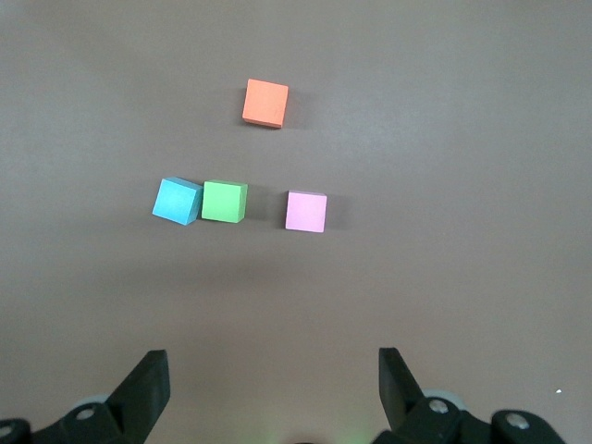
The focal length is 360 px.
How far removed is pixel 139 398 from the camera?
4.74 inches

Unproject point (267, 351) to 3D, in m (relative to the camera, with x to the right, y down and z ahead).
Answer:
(-0.058, 0.245, 0.682)

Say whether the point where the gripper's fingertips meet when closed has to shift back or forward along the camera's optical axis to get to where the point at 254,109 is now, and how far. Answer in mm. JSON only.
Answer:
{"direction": "forward", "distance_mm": 390}

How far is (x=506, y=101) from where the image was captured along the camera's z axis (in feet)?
1.977

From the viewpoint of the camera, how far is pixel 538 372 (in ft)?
2.243

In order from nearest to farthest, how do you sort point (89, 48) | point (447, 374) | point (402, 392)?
point (402, 392), point (89, 48), point (447, 374)

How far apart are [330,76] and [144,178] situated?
367 millimetres

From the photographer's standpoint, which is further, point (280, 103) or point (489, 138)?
point (489, 138)

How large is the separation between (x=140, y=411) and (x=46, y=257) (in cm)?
67.3

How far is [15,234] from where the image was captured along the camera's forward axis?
64.7 centimetres

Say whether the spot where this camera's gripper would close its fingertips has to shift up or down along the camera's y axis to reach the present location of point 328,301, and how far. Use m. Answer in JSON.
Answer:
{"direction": "down", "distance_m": 0.084}

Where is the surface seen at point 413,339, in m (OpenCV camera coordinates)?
(0.217, 0.219, 0.675)

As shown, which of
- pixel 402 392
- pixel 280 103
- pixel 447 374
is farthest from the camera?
pixel 447 374

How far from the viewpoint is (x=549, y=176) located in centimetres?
62.2

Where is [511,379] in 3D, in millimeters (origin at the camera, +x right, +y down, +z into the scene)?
(412, 303, 686)

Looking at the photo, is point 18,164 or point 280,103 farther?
point 18,164

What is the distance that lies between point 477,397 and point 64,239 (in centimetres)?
84.0

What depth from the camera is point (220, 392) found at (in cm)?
69.5

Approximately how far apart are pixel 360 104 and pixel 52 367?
760 mm

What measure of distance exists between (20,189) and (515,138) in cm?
87.6

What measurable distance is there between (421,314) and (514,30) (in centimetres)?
51.0

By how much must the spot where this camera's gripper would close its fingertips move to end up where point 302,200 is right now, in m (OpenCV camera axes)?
(0.017, -0.097, 0.413)

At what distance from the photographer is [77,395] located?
0.695 metres

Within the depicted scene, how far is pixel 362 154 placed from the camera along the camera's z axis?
621 millimetres

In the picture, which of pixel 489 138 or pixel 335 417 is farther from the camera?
pixel 335 417

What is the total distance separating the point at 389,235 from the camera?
2.112 ft

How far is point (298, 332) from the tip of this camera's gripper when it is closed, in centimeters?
53.2
